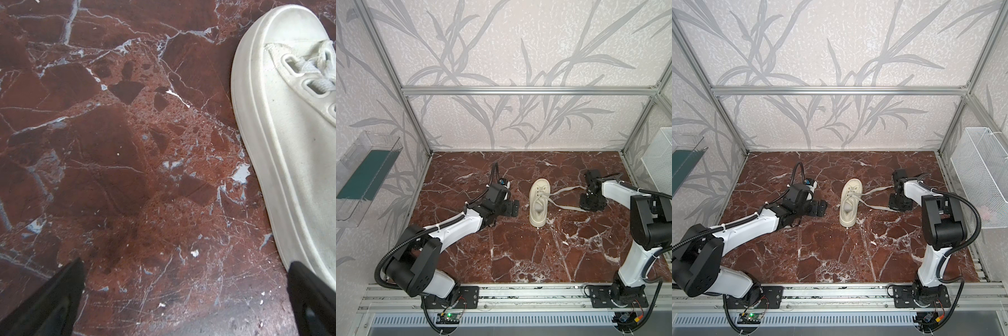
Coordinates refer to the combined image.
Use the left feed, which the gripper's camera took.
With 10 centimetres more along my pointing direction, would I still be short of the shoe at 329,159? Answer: Nope
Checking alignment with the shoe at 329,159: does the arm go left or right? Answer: Right
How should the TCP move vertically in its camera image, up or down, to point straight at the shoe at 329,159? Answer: Up
